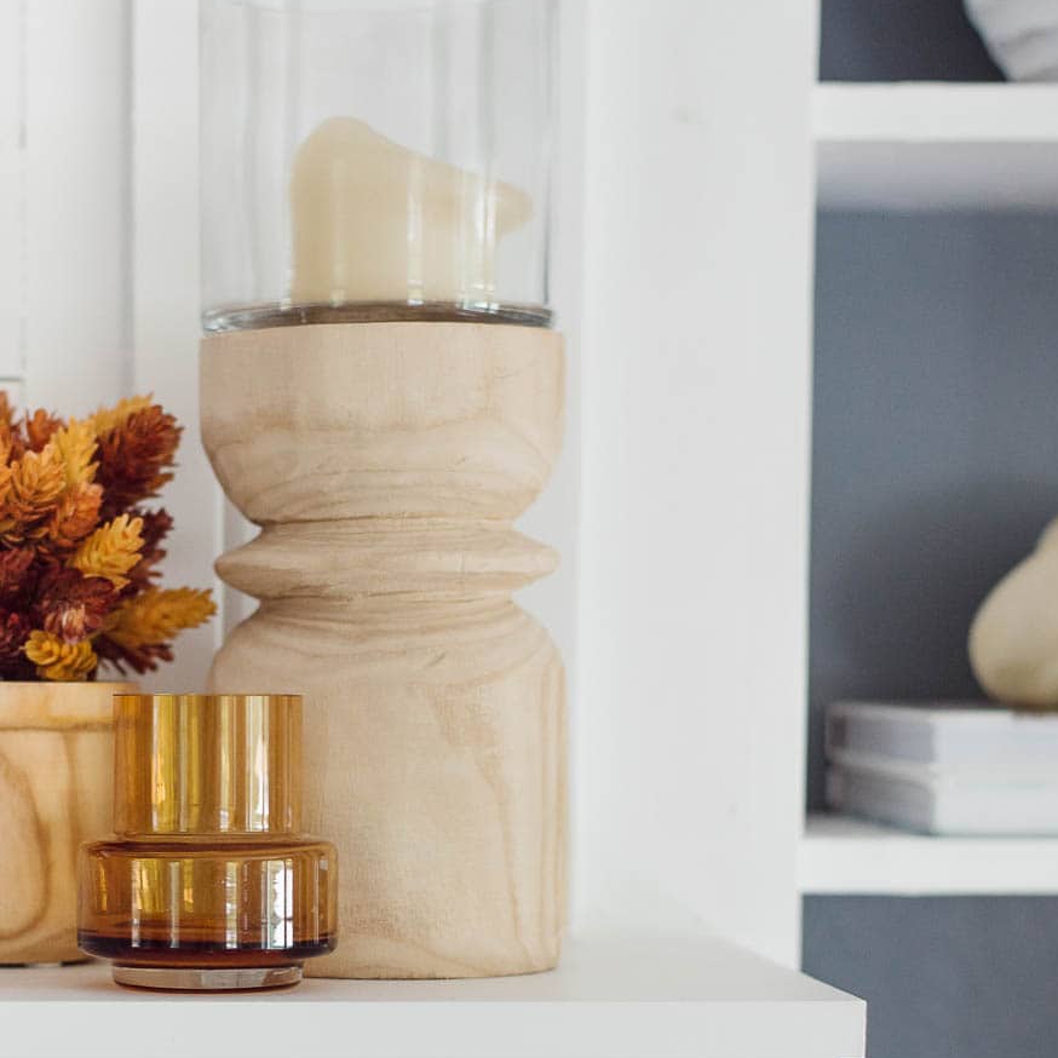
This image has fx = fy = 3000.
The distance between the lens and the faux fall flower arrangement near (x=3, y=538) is 44.0 inches.
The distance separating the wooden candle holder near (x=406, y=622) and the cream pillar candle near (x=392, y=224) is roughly 5.6 inches.
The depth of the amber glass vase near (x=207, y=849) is 40.9 inches.
